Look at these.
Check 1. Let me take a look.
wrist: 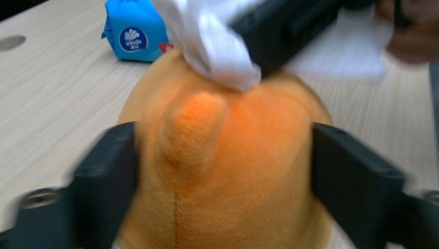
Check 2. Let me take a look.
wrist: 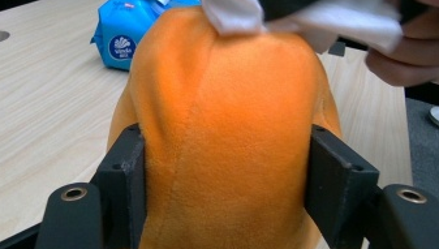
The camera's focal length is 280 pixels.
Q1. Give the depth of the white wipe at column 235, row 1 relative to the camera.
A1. 9.4 cm

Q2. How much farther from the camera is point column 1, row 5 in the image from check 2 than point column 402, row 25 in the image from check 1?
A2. 144.6 cm

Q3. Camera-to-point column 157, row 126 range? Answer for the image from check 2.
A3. 8.2 cm

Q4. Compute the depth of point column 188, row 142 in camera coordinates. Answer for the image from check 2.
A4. 7.8 cm

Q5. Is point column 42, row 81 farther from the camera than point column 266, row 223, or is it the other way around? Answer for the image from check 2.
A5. Point column 42, row 81

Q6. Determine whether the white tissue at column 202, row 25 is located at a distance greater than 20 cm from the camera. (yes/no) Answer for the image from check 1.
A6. No

